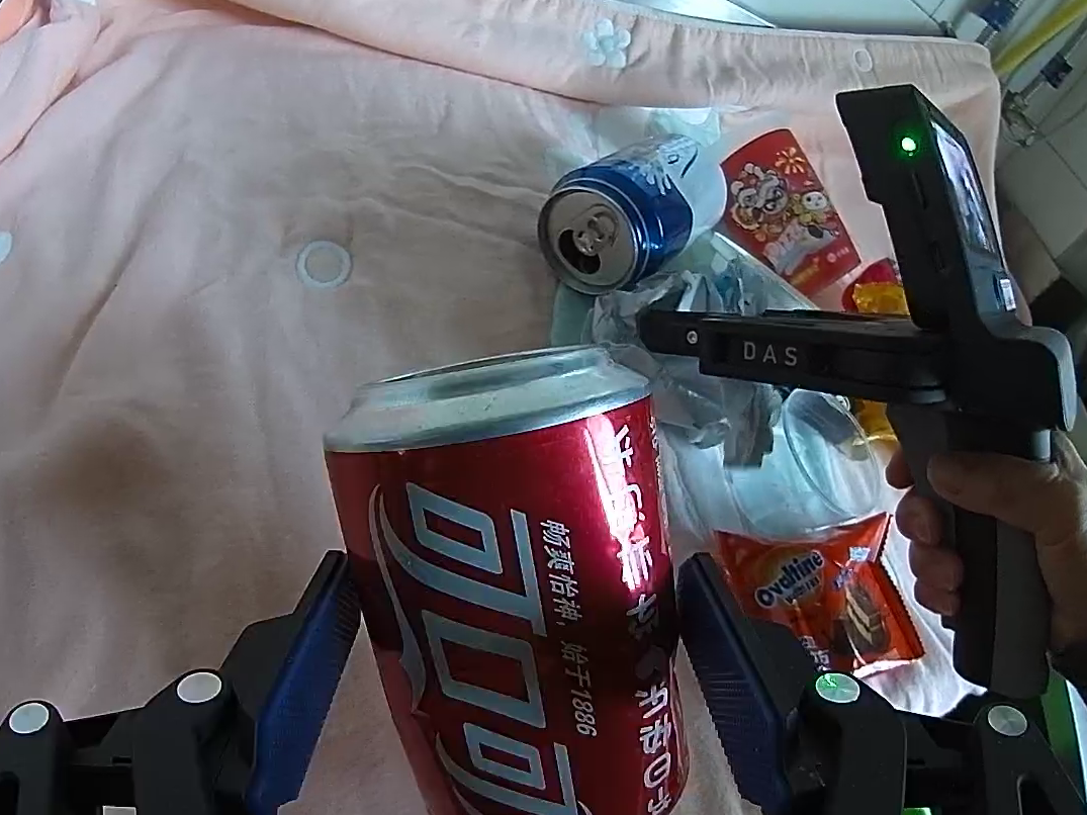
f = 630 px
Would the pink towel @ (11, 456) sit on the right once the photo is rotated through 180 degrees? yes
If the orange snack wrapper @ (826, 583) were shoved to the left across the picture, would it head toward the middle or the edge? the middle
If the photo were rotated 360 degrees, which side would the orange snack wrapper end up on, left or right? right
